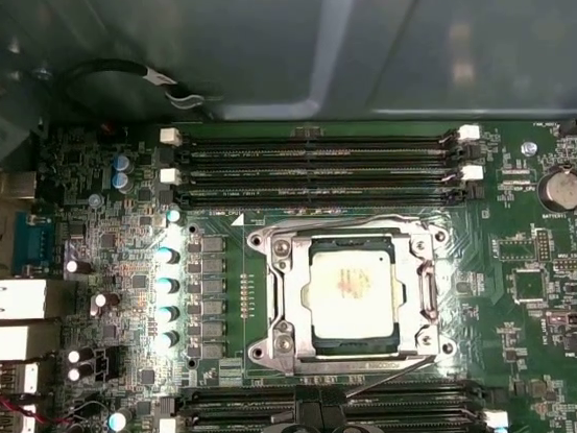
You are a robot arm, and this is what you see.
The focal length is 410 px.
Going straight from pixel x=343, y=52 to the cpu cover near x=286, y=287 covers 108 millimeters.
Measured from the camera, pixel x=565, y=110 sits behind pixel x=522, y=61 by 47 millimeters.
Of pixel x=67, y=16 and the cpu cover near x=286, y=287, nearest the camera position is pixel x=67, y=16.
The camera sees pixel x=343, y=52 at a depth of 161 millimeters.
